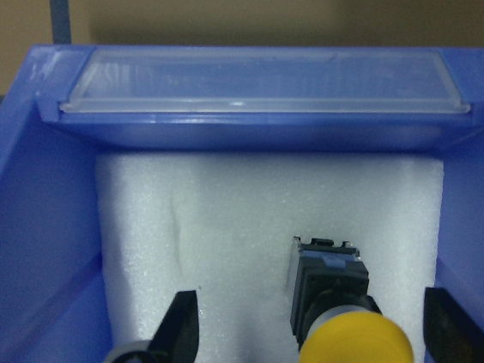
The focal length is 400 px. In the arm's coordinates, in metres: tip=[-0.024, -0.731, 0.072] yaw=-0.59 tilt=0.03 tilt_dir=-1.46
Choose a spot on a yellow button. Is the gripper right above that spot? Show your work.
Yellow button: pixel (355, 336)
Spot straight below the gripper: (307, 301)
Error right in the image ≈ 0.012 m
Error up in the image ≈ 0.006 m, after correcting for the viewing angle (in raw pixels, the point is below the landing spot)
Image right, in the arm's axes = (cos(yaw), sin(yaw)) = (cos(-0.59), sin(-0.59)) = (0.831, -0.556)
Image up, in the arm's axes = (-sin(yaw), cos(yaw)) = (0.556, 0.831)
Move = error right × image right + error up × image up = 0.012 × (0.831, -0.556) + 0.006 × (0.556, 0.831) = (0.013, -0.002) m
Target = tip + move = (-0.024, -0.731) + (0.013, -0.002) = (-0.011, -0.733) m
Distance to move = √(0.013² + (-0.002)²) = 0.013 m
Lined up (within 0.02 m)? 0.013 < 0.02, so yes
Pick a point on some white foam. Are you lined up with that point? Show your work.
White foam: pixel (207, 223)
Spot straight below the gripper: (307, 301)
Error right in the image ≈ -0.046 m
Error up in the image ≈ 0.021 m
Image right, in the arm's axes = (cos(yaw), sin(yaw)) = (cos(-0.59), sin(-0.59)) = (0.831, -0.556)
Image up, in the arm's axes = (-sin(yaw), cos(yaw)) = (0.556, 0.831)
Move = error right × image right + error up × image up = -0.046 × (0.831, -0.556) + 0.021 × (0.556, 0.831) = (-0.027, 0.043) m
Target = tip + move = (-0.024, -0.731) + (-0.027, 0.043) = (-0.051, -0.688) m
Distance to move = √((-0.027)² + 0.043²) = 0.051 m
Lined up (within 0.02 m)? 0.051 ≥ 0.02, so no
